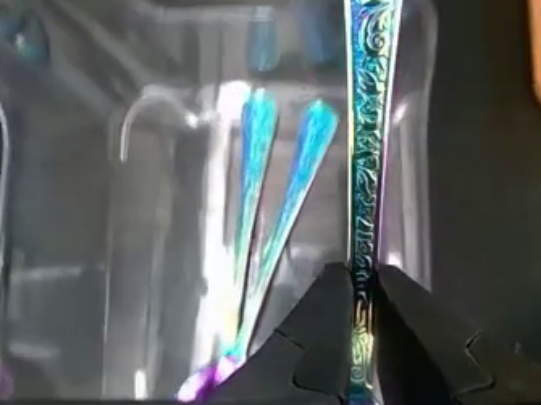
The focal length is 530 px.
From where this photo was taken, how far away is the spoon at column 367, row 126, in inches?
Answer:
3.6 inches or so.
Distance of the spoon at column 367, row 126 relative to the spot at pixel column 55, row 237, in inches?
Answer:
Close to 9.8 inches.
Of the spot at pixel column 377, row 70 and the spot at pixel column 330, row 257, which lies nearer to the camera?
Answer:
The spot at pixel column 377, row 70, by the look of it.
How far into the scene is the spot at pixel column 55, row 237, counting from the camera, in inches?
Answer:
Approximately 11.8 inches.
Depth to the spot at pixel column 79, row 15, please. Answer in inches.
Answer:
8.5 inches or so.
Guess how far the spot at pixel column 301, row 257 is from the lens. Answer in inches.
Answer:
About 11.0 inches from the camera.
Let me know the depth of the spot at pixel column 167, row 105. Answer in inches.
Answer:
Roughly 11.8 inches from the viewpoint.
Please tell me the depth of the spot at pixel column 47, row 320 as seen from the camera. Answer in inches.
Answer:
11.6 inches from the camera.
